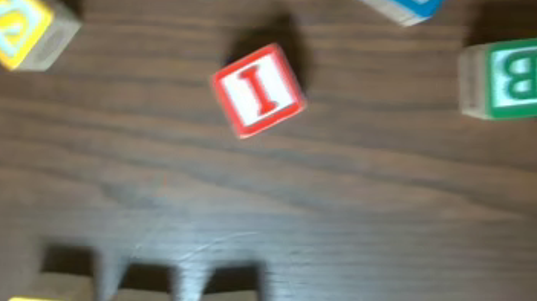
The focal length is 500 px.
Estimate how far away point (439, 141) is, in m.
0.233
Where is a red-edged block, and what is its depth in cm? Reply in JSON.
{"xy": [256, 86], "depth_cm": 20.4}
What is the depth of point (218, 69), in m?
0.233
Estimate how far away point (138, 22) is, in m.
0.231
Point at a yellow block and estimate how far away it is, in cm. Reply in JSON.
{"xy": [8, 17], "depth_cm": 20.4}
